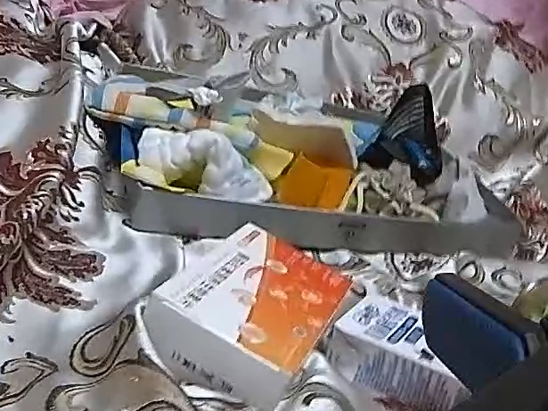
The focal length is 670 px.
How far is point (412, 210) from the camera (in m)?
0.56
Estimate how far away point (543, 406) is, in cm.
7.0
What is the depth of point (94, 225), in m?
0.45
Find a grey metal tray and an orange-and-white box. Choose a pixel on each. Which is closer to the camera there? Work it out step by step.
Grey metal tray: at (325, 229), depth ≈ 50.8 cm
Orange-and-white box: at (258, 312), depth ≈ 32.3 cm
Depths: 32.3 < 50.8
Closer to the camera: orange-and-white box
